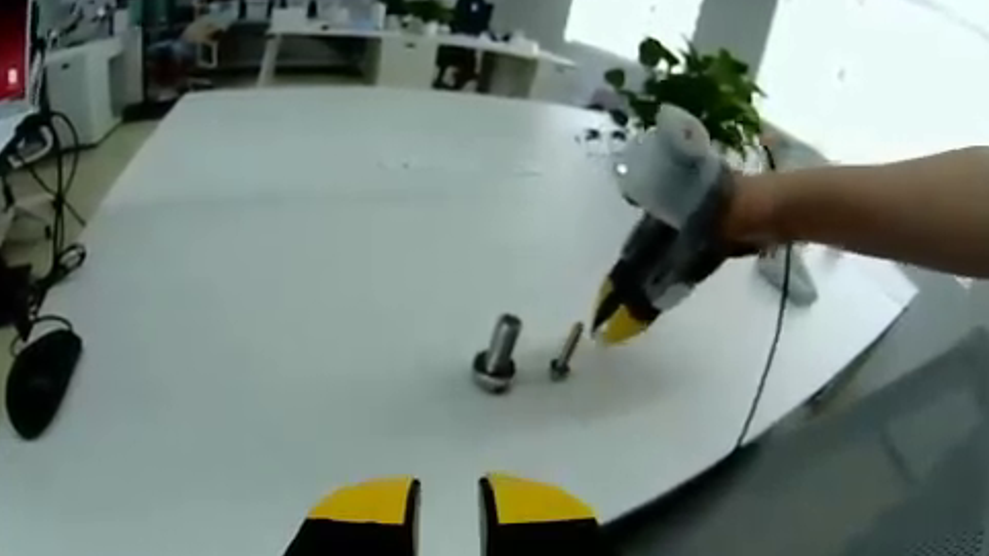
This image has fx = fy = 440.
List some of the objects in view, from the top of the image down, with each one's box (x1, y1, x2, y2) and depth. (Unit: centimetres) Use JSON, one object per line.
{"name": "green potted plant", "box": [603, 37, 763, 156], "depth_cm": 76.2}
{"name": "white cabinet", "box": [373, 37, 437, 88], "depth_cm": 279.0}
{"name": "large metal bolt", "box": [472, 314, 521, 394], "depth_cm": 34.7}

